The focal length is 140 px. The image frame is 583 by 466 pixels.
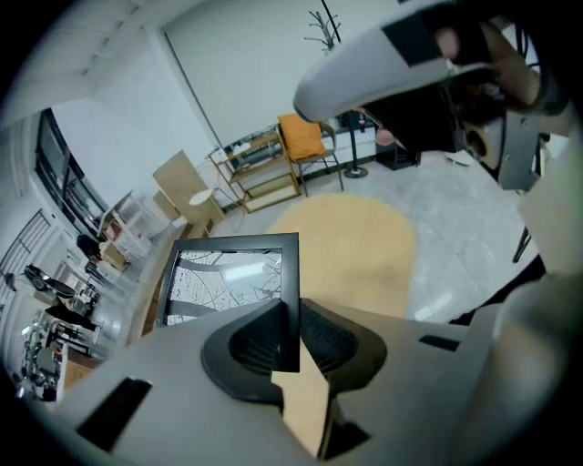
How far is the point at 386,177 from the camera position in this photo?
1.30 metres

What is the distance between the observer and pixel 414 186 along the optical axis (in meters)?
1.08

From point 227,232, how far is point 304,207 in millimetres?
1228

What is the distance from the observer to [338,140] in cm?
151.0

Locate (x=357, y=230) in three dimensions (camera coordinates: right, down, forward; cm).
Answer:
(22.6, -0.6, 43.1)

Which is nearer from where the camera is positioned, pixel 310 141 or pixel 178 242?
pixel 178 242

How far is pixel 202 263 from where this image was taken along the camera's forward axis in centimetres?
13.1

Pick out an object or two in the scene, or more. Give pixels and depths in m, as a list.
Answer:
- table [356,255]: 0.377 m

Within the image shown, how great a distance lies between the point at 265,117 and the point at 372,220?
1.66m

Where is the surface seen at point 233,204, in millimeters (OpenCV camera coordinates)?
(-787, -397, 1824)

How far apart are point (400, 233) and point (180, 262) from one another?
53.1cm

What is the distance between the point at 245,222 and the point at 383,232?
4.617ft

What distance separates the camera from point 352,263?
0.37m

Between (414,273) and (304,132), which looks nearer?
(414,273)

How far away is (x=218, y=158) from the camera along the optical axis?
117.5 cm

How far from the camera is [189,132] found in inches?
43.39

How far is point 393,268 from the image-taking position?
311mm

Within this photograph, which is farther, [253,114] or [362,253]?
[253,114]
